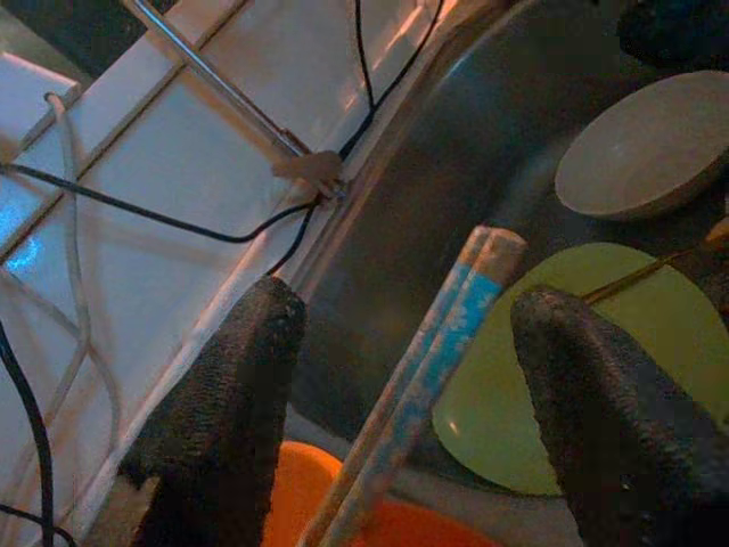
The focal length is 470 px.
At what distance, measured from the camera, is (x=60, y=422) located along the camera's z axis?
381 millimetres

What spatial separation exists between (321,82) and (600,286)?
1.259 ft

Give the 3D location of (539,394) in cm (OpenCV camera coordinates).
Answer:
(3.3, 2.3, 9.1)

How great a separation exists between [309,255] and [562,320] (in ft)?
1.25

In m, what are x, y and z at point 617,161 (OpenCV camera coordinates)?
(0.229, -0.105, 0.435)

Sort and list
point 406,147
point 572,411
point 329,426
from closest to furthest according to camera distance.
point 572,411 < point 329,426 < point 406,147

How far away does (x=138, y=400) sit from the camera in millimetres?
419

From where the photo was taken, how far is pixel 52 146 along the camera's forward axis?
36.4 cm

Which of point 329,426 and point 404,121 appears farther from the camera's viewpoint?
point 404,121

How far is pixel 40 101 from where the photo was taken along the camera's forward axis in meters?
0.35

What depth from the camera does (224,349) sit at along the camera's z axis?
0.07m

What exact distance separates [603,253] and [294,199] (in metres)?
0.31

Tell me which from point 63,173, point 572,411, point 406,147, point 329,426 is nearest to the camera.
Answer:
point 572,411

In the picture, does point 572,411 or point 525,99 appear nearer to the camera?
point 572,411

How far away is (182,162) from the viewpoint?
0.45m

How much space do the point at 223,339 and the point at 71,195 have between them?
0.39 metres

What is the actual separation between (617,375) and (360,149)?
501mm

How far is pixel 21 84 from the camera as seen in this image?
0.35m

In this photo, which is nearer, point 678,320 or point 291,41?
point 678,320

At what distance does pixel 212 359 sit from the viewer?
0.239 feet

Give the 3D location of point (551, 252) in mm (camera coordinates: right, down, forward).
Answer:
(174, -21, 451)

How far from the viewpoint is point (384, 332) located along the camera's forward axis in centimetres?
44.0
